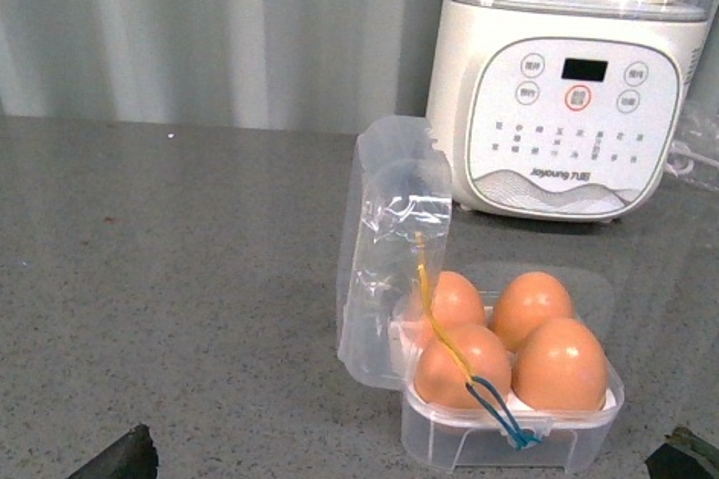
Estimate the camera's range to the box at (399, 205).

Approx. 0.233 m

